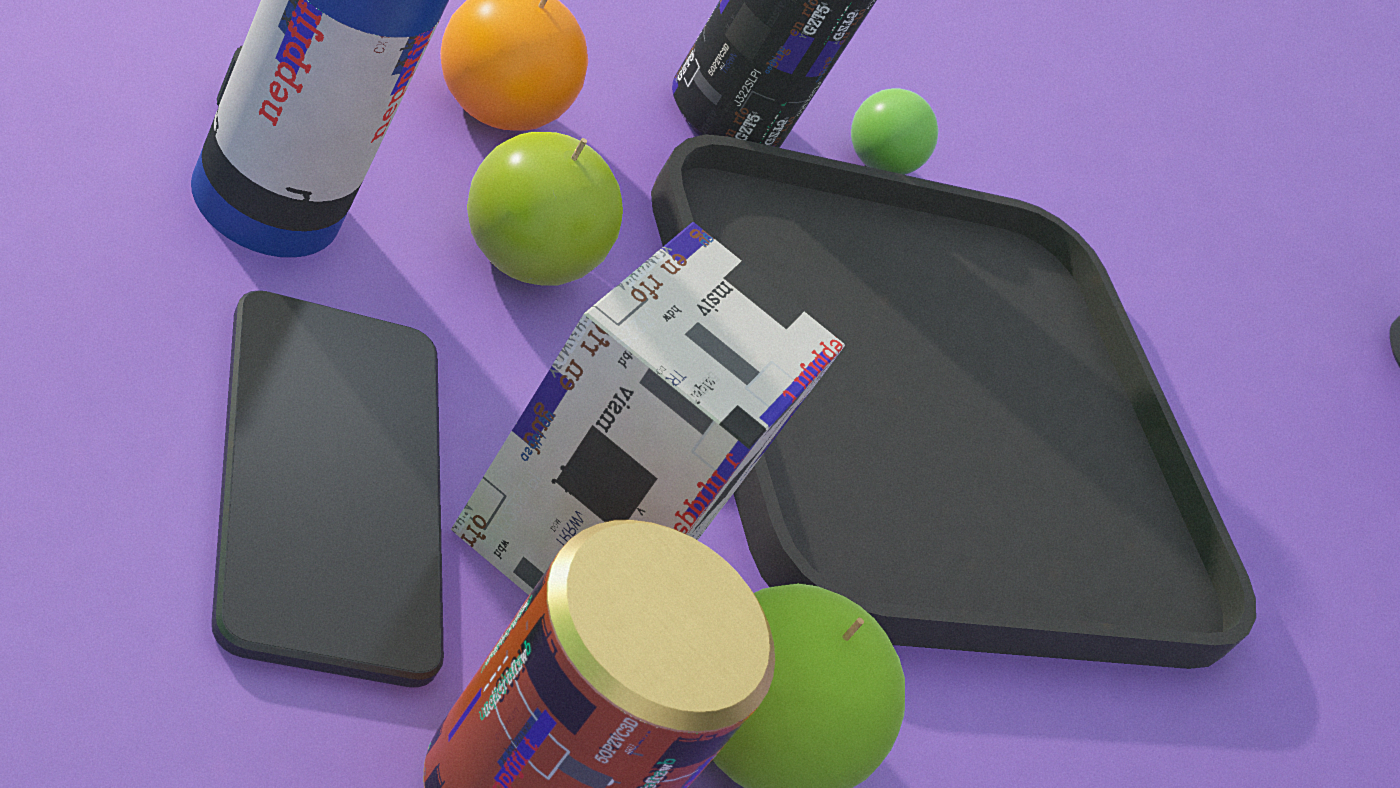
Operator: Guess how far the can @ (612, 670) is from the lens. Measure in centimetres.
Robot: 56.3
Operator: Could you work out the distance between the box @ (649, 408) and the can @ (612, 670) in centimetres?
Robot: 11.2
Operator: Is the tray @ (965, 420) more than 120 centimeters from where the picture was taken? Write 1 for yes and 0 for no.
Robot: 0
